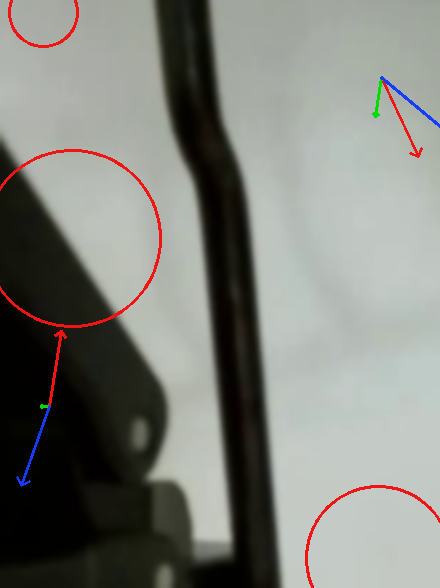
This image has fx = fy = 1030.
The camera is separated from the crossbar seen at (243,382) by 14 cm.
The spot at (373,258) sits 41 cm from the camera.
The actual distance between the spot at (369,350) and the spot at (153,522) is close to 28 cm.
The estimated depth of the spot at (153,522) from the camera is 13 cm.
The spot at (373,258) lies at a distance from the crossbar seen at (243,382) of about 28 cm.
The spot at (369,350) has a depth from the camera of 40 cm.
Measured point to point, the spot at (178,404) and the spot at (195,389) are 1 cm apart.
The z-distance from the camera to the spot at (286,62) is 45 cm.
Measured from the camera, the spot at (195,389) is 42 cm away.
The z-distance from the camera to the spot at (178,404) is 42 cm.
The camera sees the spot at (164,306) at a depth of 43 cm.
